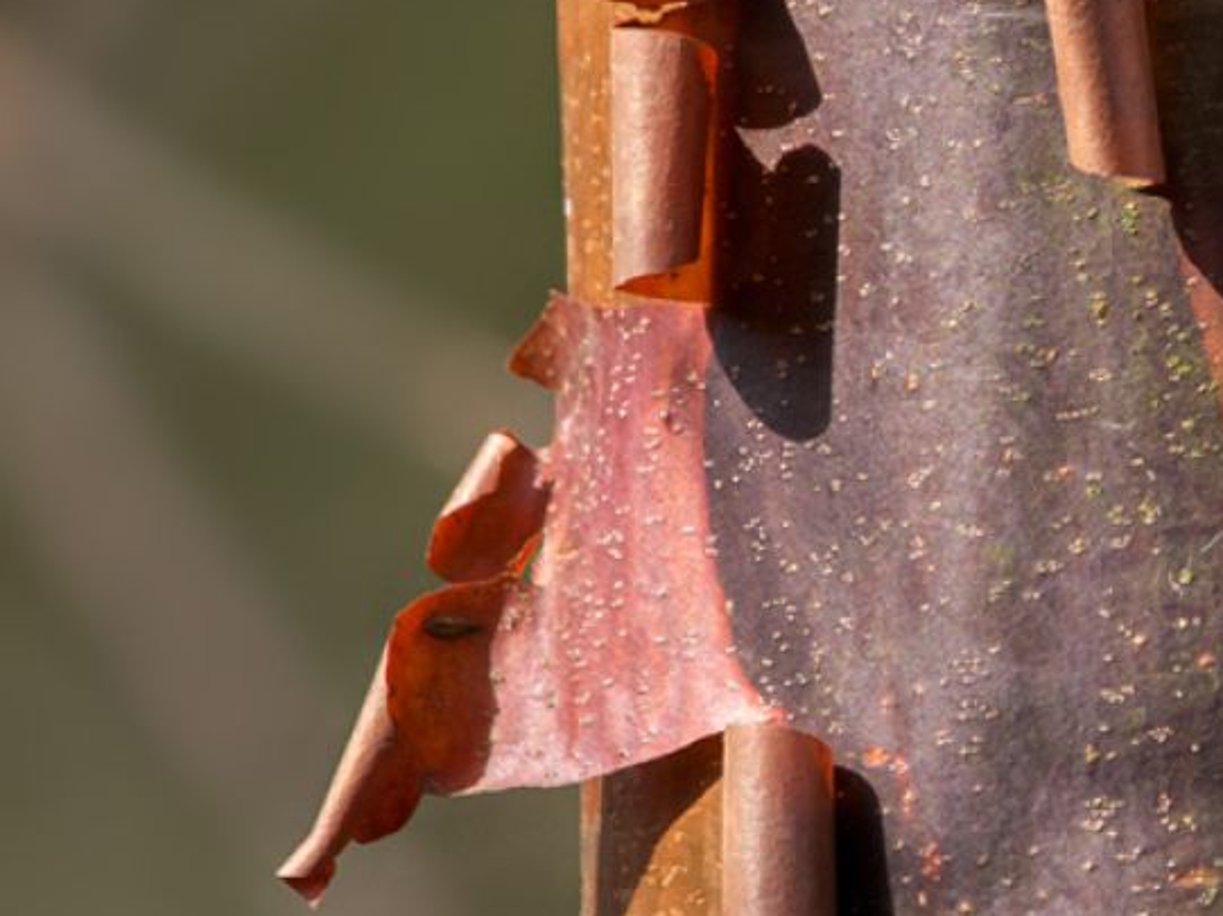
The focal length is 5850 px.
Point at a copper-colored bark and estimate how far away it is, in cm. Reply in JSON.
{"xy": [566, 602], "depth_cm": 49.0}
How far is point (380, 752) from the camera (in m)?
0.50
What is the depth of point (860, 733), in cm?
47.2
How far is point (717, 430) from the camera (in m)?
0.48
